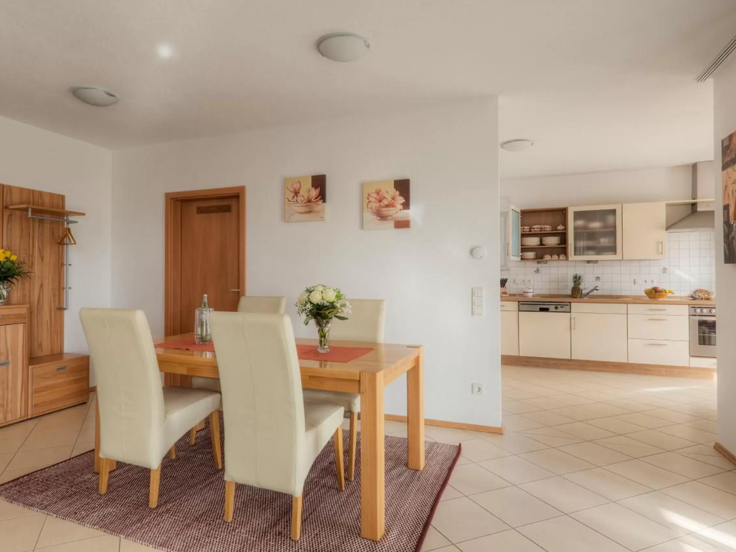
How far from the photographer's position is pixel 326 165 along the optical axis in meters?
4.03

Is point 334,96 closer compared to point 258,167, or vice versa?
point 334,96

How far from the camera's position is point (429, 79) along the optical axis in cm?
324

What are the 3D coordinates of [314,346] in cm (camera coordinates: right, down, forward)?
(-33, 42, 274)

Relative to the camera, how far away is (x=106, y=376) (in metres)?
2.22

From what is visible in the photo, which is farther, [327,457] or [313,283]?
[313,283]

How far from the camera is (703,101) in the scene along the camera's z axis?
3.85 meters

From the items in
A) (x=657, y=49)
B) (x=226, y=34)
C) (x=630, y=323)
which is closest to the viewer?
(x=226, y=34)

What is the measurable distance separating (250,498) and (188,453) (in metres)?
0.82

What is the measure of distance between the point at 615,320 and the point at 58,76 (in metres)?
6.15

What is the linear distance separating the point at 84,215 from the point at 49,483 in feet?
8.70

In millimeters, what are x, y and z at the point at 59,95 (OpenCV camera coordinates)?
(-2326, -1360, 3205)

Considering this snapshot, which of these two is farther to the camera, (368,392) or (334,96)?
(334,96)

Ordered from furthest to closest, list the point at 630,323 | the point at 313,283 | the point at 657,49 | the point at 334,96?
the point at 630,323 > the point at 313,283 > the point at 334,96 > the point at 657,49

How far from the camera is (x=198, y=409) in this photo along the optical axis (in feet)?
8.21

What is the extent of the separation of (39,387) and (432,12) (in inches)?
157

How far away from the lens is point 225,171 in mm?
4348

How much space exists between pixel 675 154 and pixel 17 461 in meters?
6.87

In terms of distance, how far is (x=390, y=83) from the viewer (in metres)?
3.28

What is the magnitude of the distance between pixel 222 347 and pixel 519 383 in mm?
4086

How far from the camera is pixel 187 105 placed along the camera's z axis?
11.6 ft

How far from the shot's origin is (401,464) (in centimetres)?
288

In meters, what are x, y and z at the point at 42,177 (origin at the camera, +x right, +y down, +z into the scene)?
(-3.06, -0.93, 4.01)
